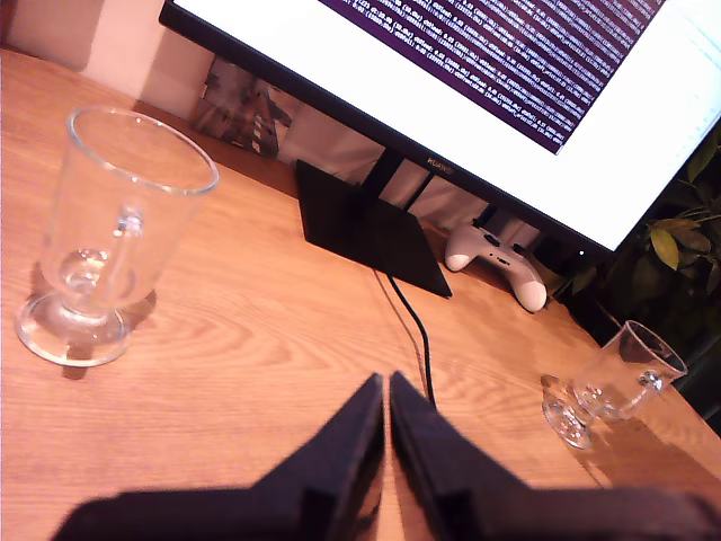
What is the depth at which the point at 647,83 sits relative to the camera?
52.3 centimetres

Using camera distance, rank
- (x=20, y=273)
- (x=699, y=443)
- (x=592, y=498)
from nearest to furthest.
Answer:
(x=592, y=498), (x=20, y=273), (x=699, y=443)

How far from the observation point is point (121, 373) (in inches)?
10.35

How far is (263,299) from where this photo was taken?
37.8 cm

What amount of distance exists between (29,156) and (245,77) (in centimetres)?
24.4

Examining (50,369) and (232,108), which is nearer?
(50,369)

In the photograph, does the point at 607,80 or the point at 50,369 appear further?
the point at 607,80

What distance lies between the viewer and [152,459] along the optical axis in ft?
0.776

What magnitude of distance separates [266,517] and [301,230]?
0.453 meters

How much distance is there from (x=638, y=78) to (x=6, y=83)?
0.575 metres

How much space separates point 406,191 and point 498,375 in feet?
1.015

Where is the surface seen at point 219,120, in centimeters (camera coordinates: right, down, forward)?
(-16.6, -17.4, 55.2)

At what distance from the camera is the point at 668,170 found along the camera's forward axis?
1.917 ft

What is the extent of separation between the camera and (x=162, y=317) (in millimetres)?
309

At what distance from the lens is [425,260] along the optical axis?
23.68 inches

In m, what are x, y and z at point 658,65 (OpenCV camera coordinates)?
(0.288, -0.217, 0.516)

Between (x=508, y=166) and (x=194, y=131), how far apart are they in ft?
1.090

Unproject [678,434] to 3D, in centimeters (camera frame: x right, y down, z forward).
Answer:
(38.0, 19.2, 63.7)

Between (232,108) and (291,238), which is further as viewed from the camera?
(232,108)

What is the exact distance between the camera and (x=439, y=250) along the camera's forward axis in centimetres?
67.8

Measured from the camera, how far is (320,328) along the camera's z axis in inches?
15.34

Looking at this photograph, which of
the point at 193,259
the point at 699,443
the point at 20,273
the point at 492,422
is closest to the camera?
the point at 20,273
